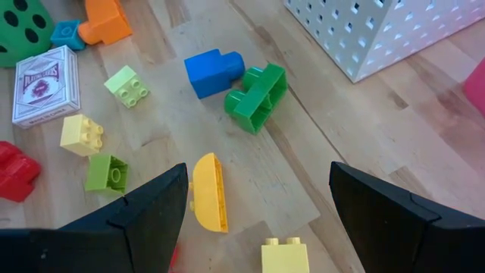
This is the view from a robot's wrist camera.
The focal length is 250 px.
A gripper closing on the blue brick @ column 213, row 72 needs an opening of about 58 millimeters.
Looking through the camera, the green brick @ column 258, row 97 is about 227 millimeters away.
From the lens, the card pack is about 286 millimeters away.
